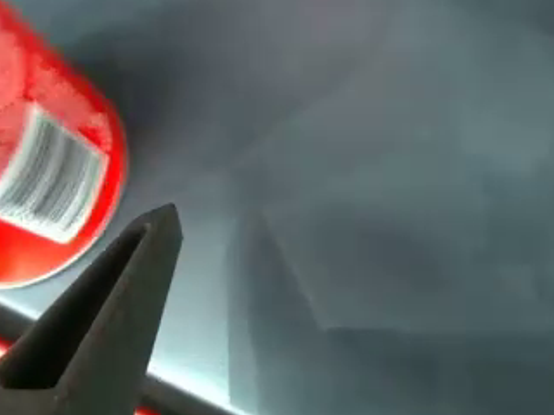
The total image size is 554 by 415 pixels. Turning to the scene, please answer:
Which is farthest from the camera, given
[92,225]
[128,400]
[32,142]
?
[92,225]

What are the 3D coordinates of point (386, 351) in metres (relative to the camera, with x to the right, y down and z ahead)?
(0.028, 0.037, 0.141)

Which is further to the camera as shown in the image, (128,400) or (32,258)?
(32,258)

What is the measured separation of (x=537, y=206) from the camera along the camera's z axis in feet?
0.476

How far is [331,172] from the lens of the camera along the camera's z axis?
0.514 feet

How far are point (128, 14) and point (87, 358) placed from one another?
0.415 ft

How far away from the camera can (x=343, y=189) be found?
15.5cm

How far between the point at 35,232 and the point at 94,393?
0.214 ft

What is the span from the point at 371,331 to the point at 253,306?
0.103 ft

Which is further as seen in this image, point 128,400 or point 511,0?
point 511,0

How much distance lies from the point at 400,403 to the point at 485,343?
2.7 cm

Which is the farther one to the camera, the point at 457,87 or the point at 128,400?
the point at 457,87

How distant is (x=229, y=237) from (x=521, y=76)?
0.094 m

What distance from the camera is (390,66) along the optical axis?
16.3 centimetres

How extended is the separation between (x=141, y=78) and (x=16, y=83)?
5.7 centimetres

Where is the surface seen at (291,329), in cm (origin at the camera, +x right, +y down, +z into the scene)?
(0.4, 3.2, 14.6)

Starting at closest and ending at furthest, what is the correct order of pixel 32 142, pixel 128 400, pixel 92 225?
pixel 128 400, pixel 32 142, pixel 92 225

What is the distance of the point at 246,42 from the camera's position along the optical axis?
0.566 feet

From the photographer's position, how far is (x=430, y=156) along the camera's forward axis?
0.154 m

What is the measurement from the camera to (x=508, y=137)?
152mm

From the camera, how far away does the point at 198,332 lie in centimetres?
15.1

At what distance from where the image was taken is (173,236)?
0.125 meters

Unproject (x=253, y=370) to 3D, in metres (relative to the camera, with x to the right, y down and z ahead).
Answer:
(-0.006, 0.042, 0.145)
